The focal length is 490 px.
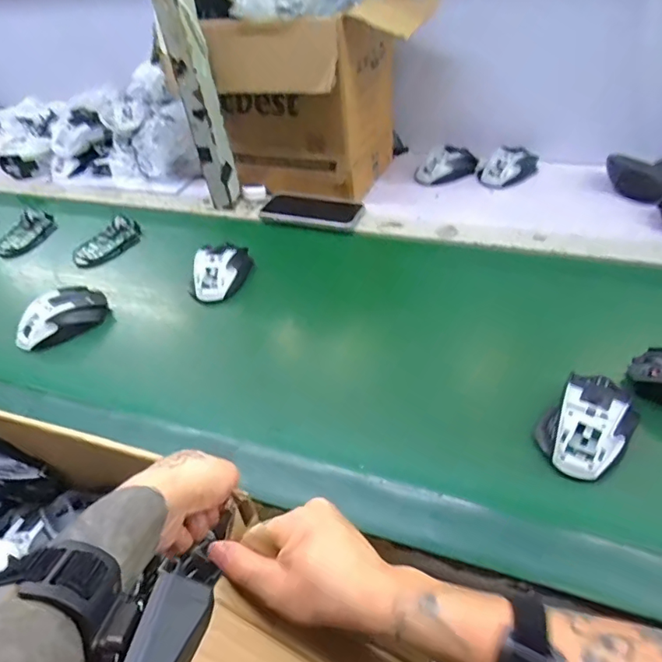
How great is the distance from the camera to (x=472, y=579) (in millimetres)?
384

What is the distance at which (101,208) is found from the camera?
90.2 centimetres

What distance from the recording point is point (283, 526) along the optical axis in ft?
1.059

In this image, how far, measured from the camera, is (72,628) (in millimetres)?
209

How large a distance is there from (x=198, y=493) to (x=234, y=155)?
0.649 metres

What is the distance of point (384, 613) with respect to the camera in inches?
11.28

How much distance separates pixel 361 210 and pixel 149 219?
363 millimetres

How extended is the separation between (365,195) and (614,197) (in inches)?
15.38

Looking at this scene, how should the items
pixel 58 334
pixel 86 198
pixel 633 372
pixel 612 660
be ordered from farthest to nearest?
pixel 86 198
pixel 58 334
pixel 633 372
pixel 612 660

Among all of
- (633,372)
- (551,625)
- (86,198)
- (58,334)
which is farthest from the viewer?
(86,198)

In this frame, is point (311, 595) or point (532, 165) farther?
point (532, 165)

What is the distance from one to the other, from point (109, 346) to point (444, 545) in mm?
482

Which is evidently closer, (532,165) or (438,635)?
(438,635)

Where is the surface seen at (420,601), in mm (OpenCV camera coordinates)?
(55, 168, 292)

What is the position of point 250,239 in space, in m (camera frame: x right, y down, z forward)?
(-0.124, -0.140, 0.771)

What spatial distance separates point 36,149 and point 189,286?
1.988ft

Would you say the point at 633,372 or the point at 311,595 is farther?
the point at 633,372

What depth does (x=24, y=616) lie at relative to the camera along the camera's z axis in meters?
0.199

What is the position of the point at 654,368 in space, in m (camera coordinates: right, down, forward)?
(0.319, 0.038, 0.472)

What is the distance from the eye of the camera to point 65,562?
0.226 meters

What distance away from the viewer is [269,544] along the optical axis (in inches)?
13.17

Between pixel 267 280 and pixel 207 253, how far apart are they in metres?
0.090

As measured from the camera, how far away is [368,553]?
0.322 meters
